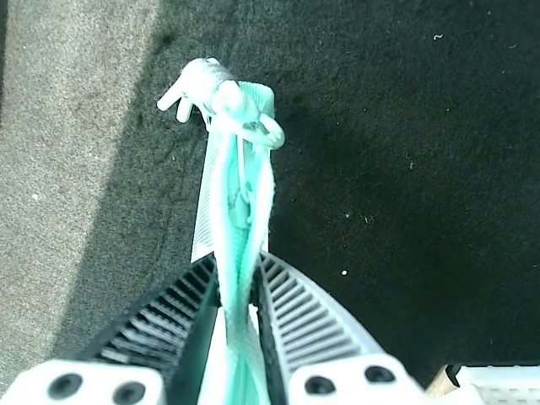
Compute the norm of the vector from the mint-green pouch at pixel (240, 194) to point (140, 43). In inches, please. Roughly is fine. 6
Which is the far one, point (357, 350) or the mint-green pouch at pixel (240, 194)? mint-green pouch at pixel (240, 194)
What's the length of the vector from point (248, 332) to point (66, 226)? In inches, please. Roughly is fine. 8
